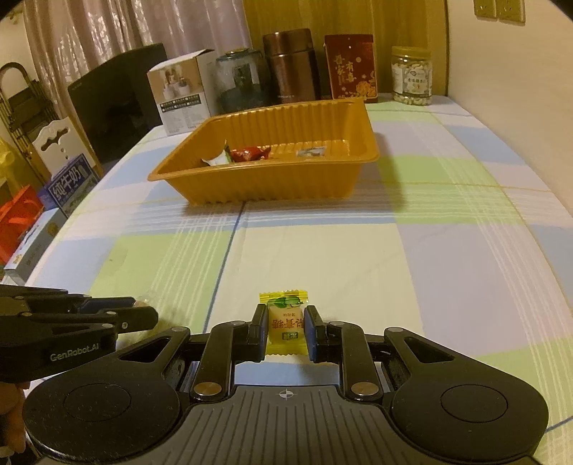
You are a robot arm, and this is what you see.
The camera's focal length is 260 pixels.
The z-distance from the camera to pixel <470, 94> is 44.1 cm.
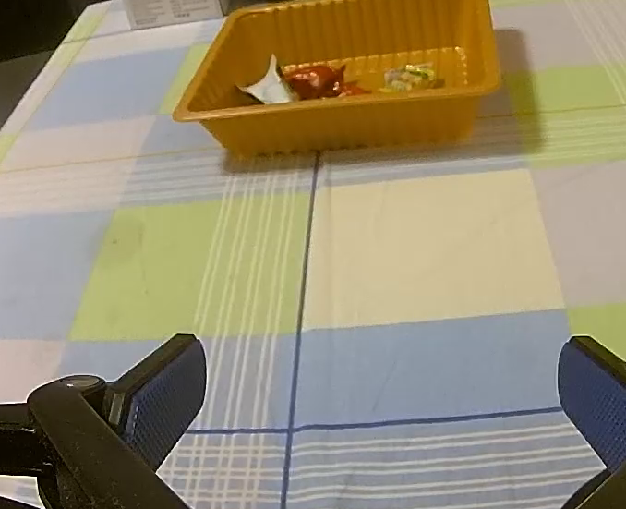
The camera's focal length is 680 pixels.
The z-distance from the camera to pixel <282, 357> is 44.7 cm.
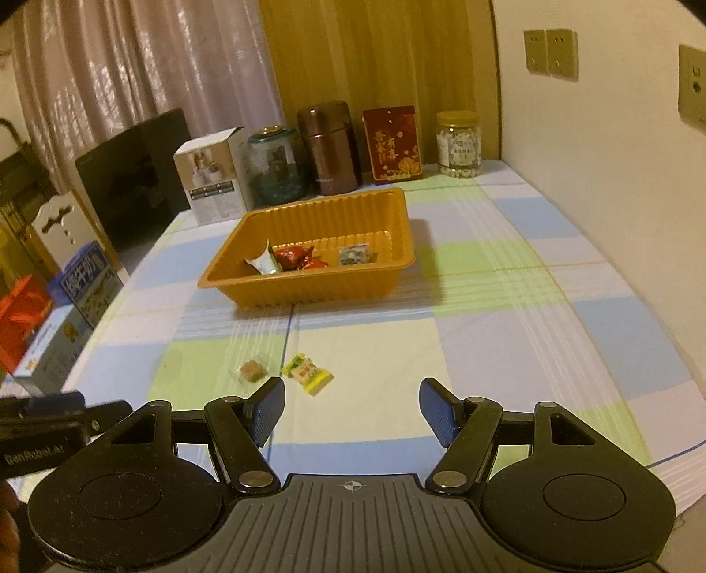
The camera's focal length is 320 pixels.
The z-distance from the camera to pixel <381, 459> is 25.7 cm.
